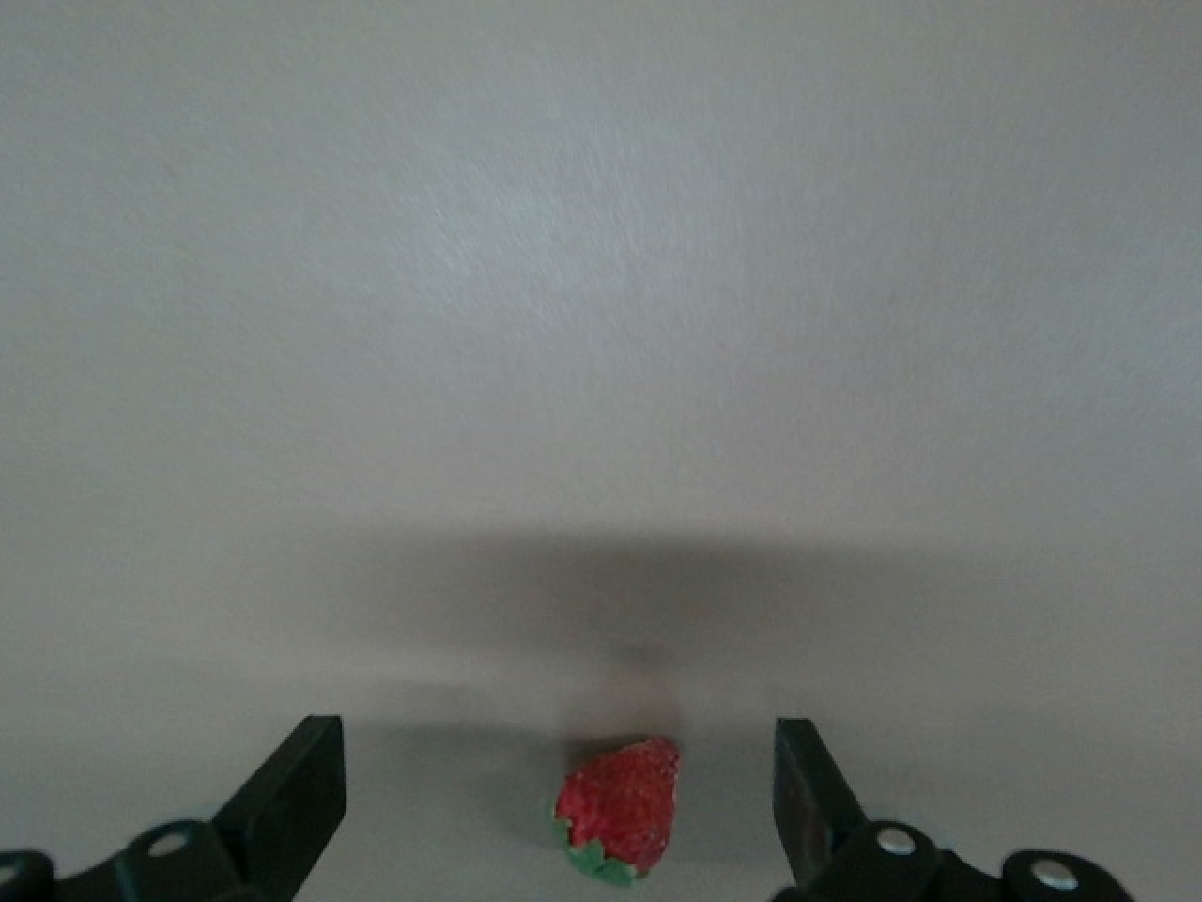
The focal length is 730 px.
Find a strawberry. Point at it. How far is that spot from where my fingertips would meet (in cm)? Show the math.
Where the fingertips would meet: at (561, 734), depth ≈ 16.4 cm
Strawberry: at (620, 807), depth ≈ 17.2 cm
Forward = object depth - fingertip depth = 17.2 - 16.4 = 0.8 cm
Right of the fingertips ≈ 1.4 cm
Down from the fingertips ≈ 2.0 cm
Straight-line distance = sqrt(forward^2 + right^2 + down^2) = sqrt(0.8^2 + 1.4^2 + 2.0^2) = 2.6 cm
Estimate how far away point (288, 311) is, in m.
0.188
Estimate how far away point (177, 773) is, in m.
0.199
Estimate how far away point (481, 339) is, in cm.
18.8
